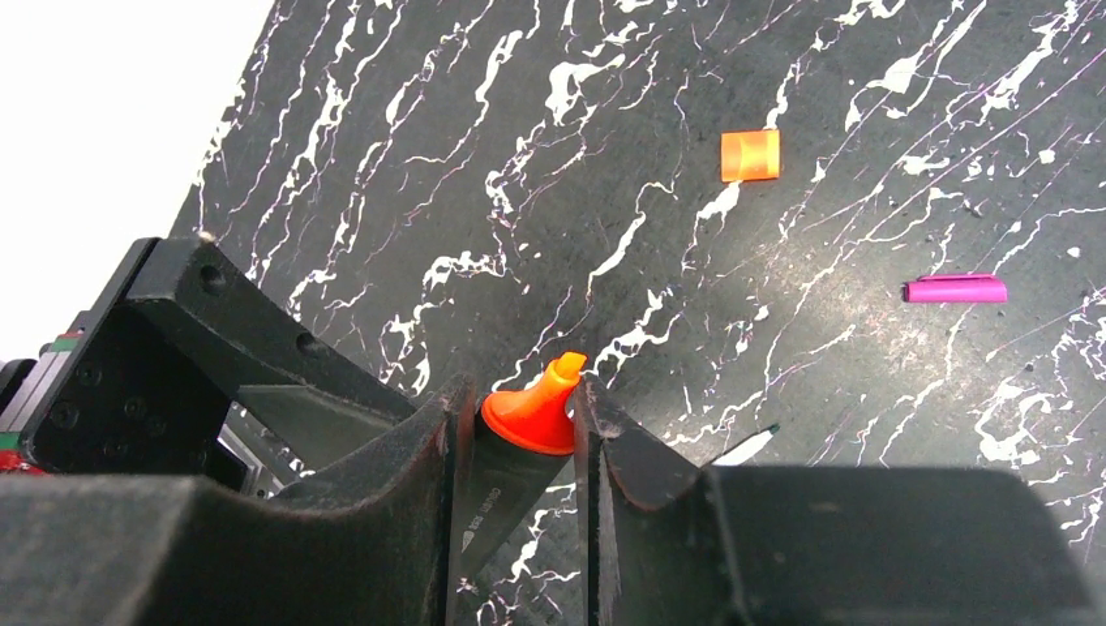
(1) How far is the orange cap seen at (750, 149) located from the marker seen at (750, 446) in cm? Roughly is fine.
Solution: 17 centimetres.
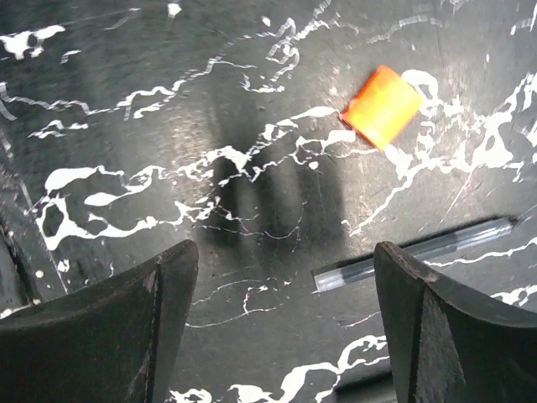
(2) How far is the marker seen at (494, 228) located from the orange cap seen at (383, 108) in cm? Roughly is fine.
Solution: 9 centimetres.
